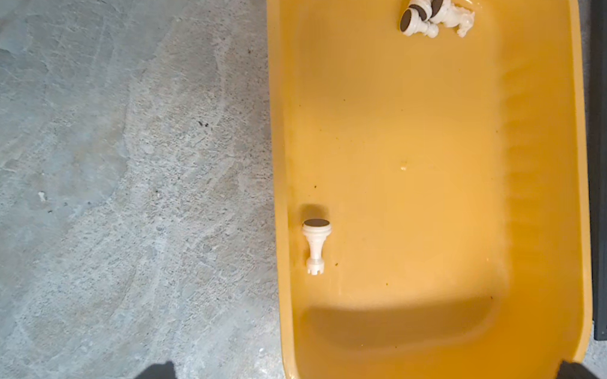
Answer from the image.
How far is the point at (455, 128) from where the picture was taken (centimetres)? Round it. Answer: about 25 cm
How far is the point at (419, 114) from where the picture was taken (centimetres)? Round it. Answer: about 25 cm
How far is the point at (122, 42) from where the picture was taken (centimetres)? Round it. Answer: about 24 cm
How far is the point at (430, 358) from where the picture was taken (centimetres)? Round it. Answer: about 25 cm
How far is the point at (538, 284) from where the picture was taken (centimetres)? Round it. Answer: about 23 cm
